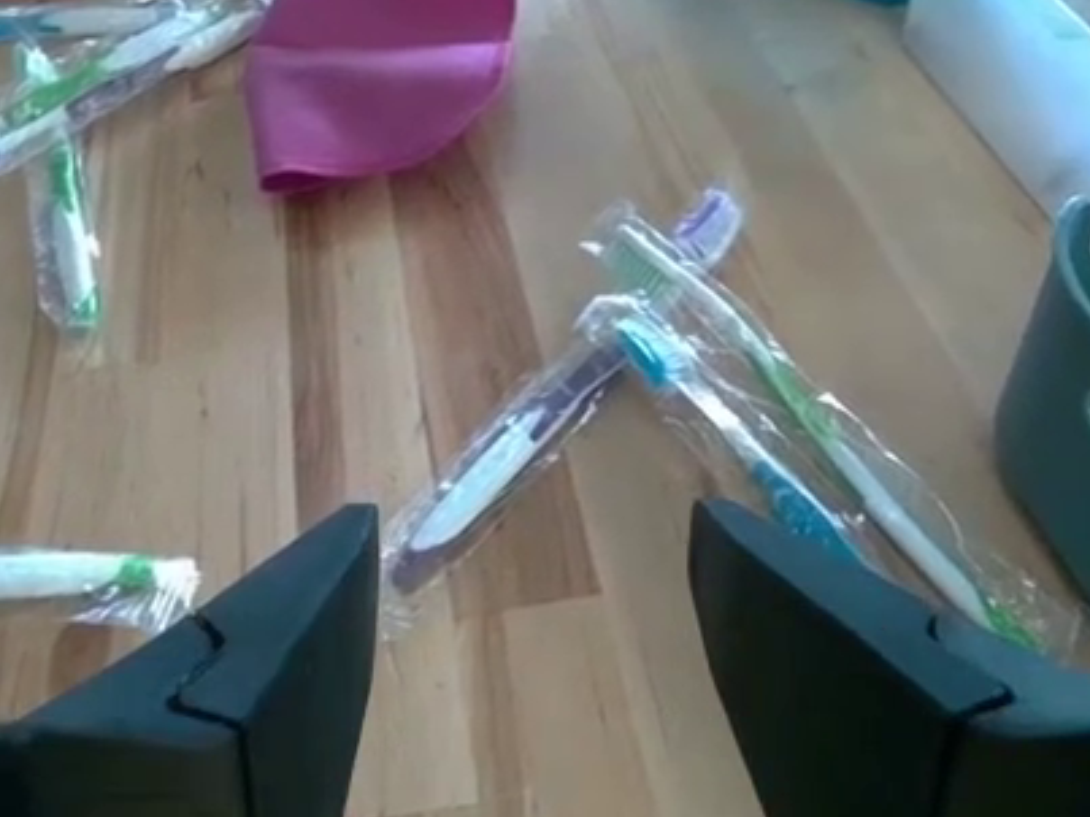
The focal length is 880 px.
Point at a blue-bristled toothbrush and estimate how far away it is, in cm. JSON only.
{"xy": [650, 271], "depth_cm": 30.6}
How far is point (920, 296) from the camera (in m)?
0.308
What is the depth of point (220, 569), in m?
0.266
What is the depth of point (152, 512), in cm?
27.9
